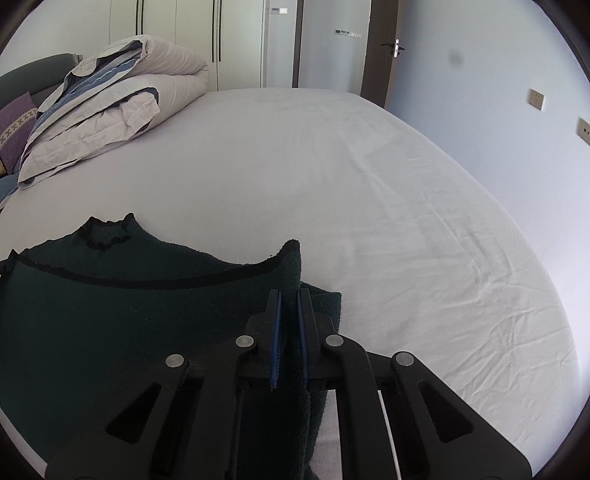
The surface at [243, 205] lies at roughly 27.7 centimeters from the camera.
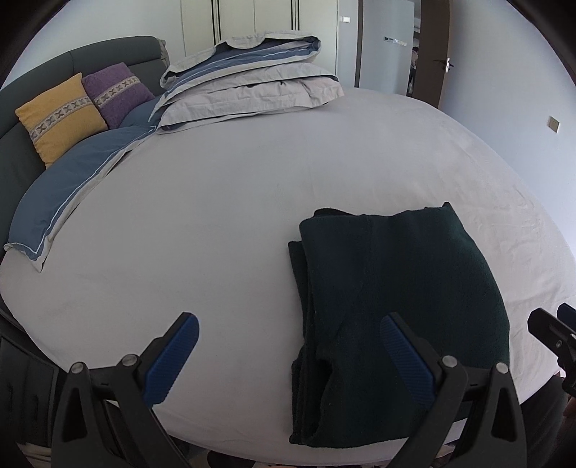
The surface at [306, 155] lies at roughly 39.1 centimeters from the camera.
